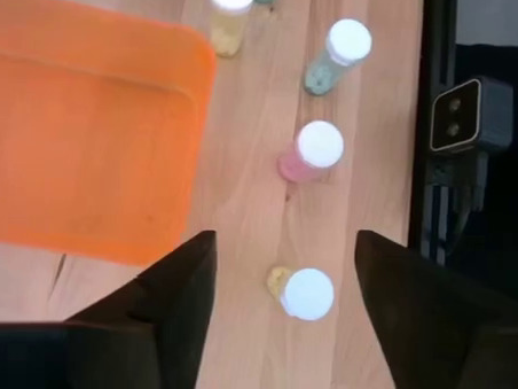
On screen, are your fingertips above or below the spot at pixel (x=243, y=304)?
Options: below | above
above
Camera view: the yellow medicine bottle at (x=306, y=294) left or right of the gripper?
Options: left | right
right
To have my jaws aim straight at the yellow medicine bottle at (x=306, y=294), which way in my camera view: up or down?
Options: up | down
down
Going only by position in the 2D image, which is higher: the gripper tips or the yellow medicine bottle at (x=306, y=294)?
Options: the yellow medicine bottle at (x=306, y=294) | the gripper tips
the gripper tips
